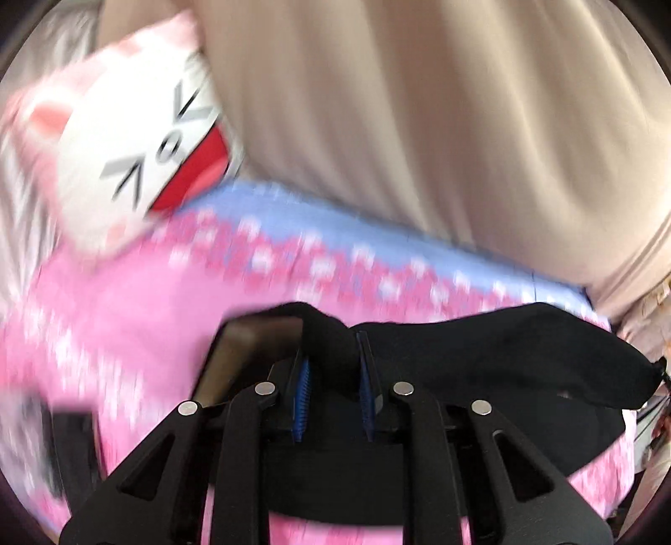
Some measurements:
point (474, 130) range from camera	27.8 cm.
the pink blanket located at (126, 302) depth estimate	24.9 cm.
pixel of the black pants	(482, 356)
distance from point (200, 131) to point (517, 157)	49.0 cm.
